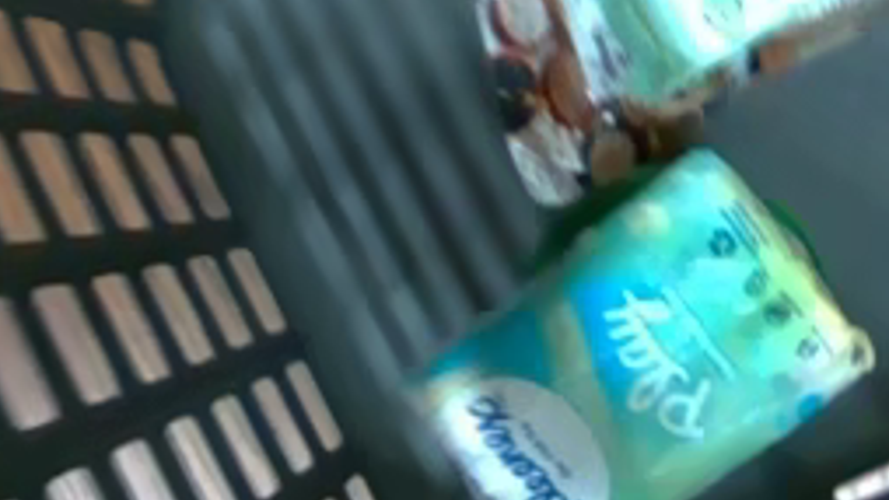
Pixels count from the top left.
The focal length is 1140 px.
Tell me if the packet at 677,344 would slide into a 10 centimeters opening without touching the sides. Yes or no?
Yes.
